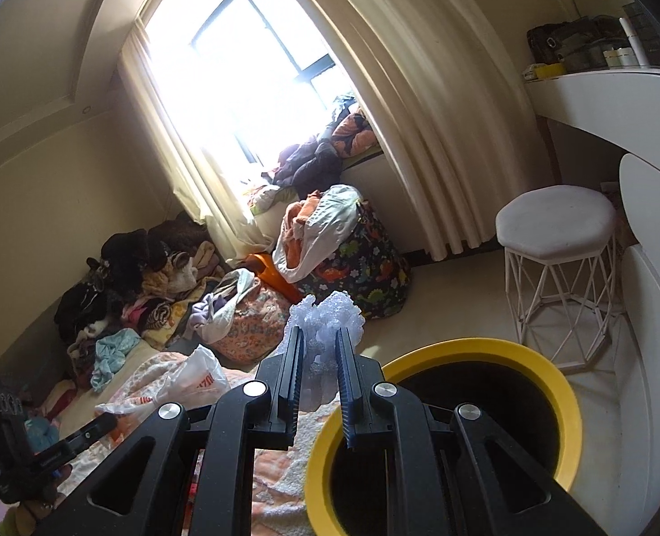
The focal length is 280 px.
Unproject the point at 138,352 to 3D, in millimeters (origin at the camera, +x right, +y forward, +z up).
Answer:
(-958, 1098, -428)

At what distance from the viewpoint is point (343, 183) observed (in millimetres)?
1366

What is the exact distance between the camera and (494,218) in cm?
105.5

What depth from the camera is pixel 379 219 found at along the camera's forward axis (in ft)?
4.309

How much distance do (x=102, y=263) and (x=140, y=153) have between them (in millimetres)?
1336

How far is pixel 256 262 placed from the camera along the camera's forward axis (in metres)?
1.675

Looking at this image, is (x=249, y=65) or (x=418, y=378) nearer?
(x=418, y=378)

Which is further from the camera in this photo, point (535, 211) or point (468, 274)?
point (468, 274)

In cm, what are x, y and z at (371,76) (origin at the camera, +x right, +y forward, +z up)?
(16.9, 88.8, 75.2)

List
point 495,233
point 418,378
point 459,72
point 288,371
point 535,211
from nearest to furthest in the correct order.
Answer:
point 288,371, point 418,378, point 535,211, point 459,72, point 495,233

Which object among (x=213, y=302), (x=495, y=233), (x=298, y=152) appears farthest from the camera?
(x=298, y=152)

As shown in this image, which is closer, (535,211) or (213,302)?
(535,211)

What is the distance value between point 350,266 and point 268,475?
0.919m

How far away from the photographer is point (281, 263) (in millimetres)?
1236

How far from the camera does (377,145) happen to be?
3.969ft

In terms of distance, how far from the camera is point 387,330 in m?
1.189

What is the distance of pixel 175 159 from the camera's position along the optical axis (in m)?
1.638

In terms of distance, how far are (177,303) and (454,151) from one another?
179.9 cm

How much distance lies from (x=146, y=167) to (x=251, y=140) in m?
1.095

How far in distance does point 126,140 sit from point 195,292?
1.964m

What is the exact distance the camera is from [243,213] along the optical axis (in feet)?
5.663

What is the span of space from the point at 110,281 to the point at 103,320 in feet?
0.887

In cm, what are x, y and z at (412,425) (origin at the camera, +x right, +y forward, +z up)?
(2.2, 6.3, -4.2)
